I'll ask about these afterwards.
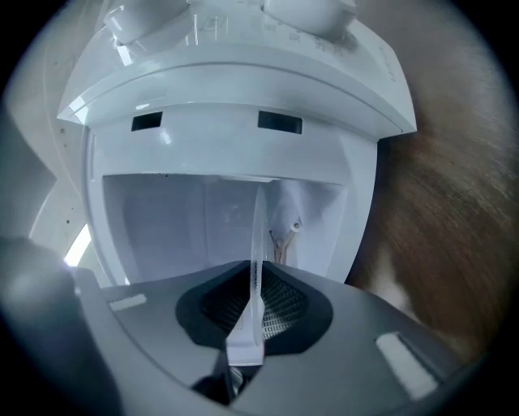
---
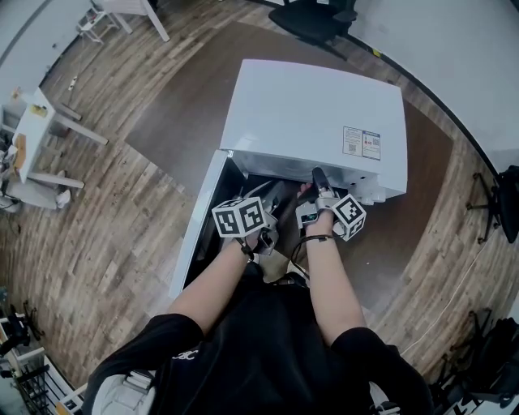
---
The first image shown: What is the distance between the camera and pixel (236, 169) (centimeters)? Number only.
6.5
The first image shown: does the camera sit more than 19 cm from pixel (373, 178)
no
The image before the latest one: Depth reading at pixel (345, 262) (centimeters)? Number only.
8.8
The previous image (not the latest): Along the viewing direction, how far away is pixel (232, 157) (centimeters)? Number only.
6.4
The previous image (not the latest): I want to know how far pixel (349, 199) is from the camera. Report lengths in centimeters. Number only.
7.6
